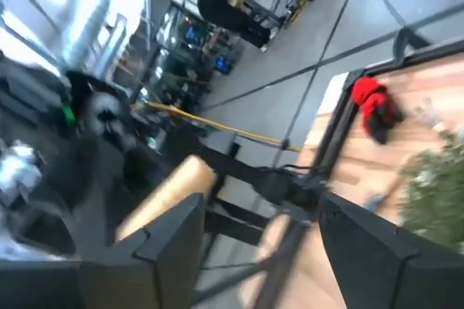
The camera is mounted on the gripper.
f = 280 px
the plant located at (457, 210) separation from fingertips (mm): 204
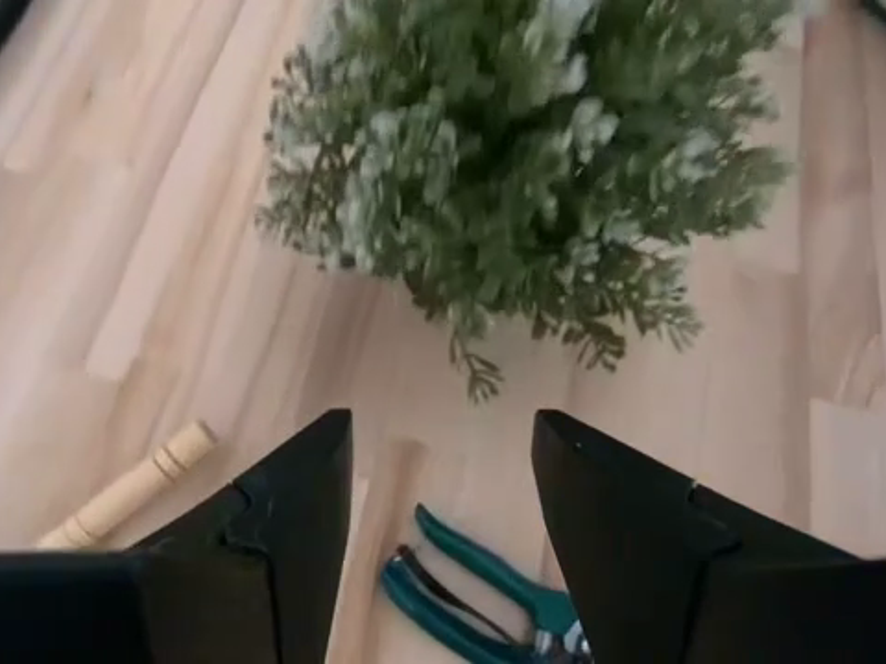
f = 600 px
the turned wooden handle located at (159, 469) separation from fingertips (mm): 228
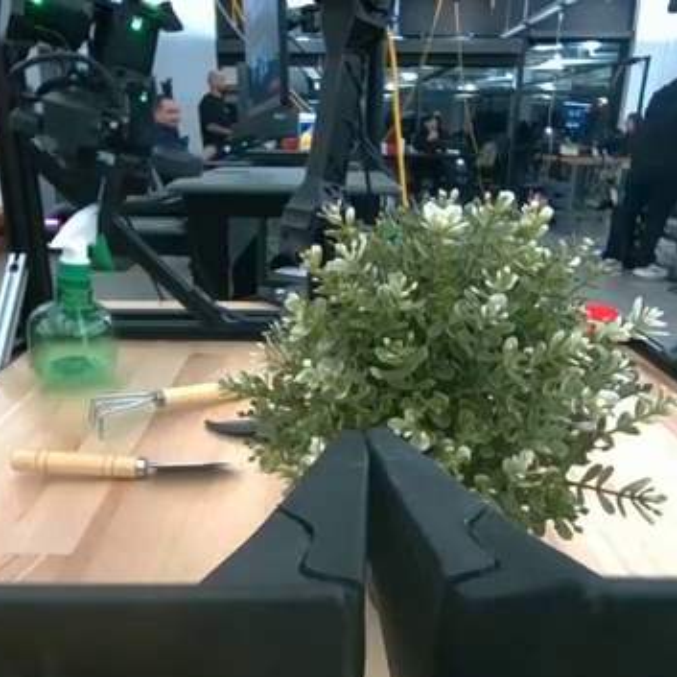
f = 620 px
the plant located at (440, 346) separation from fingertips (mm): 142
